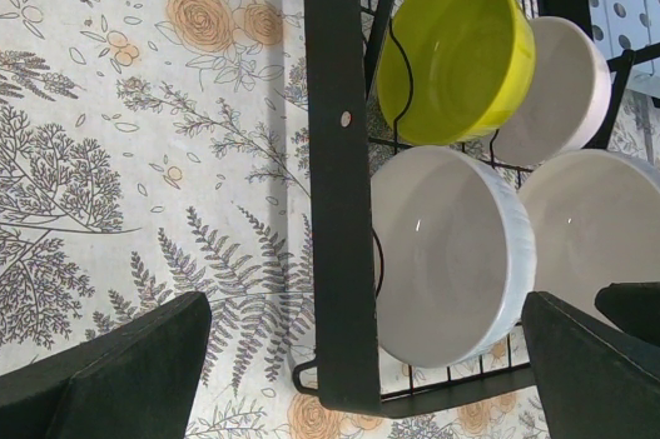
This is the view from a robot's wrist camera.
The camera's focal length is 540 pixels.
Counting only the direction the gripper points, the yellow-green bowl at pixel (x=461, y=29) is ahead of the jaw tips by 24.8 cm.
Counting only the direction the gripper points, the white bowl at pixel (x=453, y=232) is ahead of the jaw tips by 10.9 cm.
With respect to the gripper tips, the lateral displacement of the white bowl at pixel (x=453, y=232) is 4.5 cm to the right.
